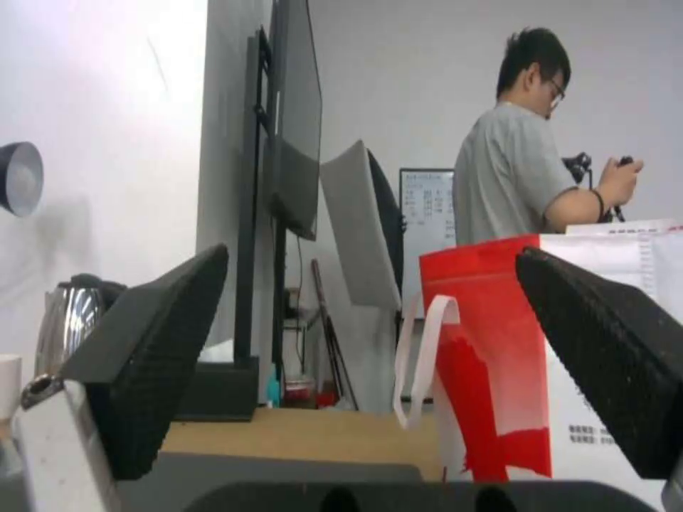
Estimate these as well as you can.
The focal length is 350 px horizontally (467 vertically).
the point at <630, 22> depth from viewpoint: 3123 mm.
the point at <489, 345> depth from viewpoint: 327 mm.
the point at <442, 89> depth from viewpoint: 3221 mm.
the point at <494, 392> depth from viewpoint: 325 mm.
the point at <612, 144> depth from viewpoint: 3069 mm.
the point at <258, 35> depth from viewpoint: 1025 mm.
